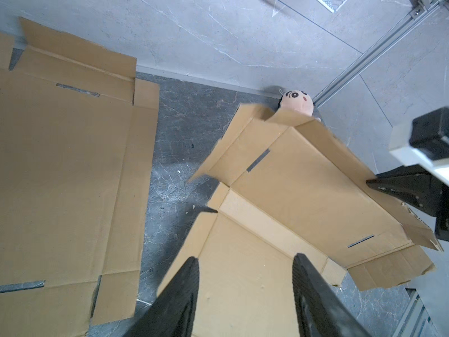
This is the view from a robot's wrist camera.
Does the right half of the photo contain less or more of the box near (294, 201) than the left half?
more

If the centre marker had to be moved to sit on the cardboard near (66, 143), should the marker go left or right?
left

